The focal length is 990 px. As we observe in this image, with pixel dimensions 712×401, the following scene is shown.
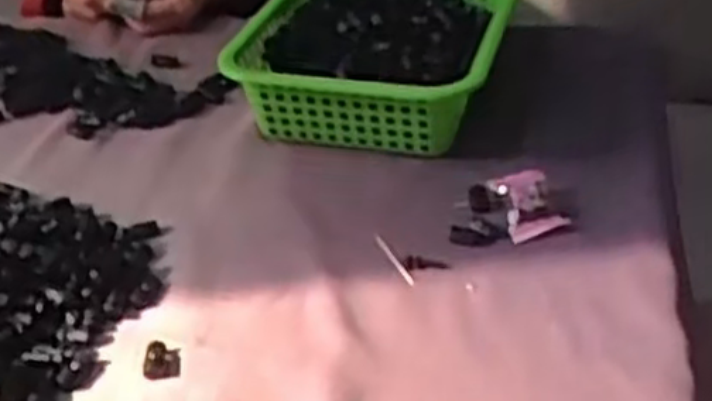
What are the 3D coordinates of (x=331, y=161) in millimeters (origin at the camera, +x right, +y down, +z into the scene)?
(-21, -33, 827)

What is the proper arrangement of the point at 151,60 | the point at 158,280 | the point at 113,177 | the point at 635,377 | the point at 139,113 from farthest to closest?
the point at 151,60 → the point at 139,113 → the point at 113,177 → the point at 158,280 → the point at 635,377

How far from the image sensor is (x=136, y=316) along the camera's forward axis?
0.660m

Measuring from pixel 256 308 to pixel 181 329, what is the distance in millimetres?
53

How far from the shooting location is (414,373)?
608 mm

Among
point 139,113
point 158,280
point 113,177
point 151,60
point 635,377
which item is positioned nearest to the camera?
point 635,377

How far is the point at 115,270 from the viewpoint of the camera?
0.682 meters

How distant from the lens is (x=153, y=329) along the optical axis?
0.649 metres

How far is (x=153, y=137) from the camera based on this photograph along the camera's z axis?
2.859ft

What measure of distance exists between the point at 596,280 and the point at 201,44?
0.521m

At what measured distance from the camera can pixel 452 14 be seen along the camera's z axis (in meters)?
0.886

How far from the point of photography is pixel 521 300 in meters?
0.661

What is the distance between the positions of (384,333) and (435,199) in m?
0.158

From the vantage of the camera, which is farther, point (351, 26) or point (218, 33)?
point (218, 33)

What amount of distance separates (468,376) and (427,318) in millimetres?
57

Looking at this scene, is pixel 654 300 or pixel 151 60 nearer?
pixel 654 300

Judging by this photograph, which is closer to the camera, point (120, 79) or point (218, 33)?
point (120, 79)

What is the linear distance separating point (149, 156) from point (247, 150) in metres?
0.086

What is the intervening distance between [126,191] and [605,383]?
1.348 ft

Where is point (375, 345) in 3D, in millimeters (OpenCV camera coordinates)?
(12, 92, 630)

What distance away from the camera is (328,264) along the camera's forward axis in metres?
0.701

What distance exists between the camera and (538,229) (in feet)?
2.373

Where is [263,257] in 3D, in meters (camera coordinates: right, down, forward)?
(-0.067, 0.041, 0.709)
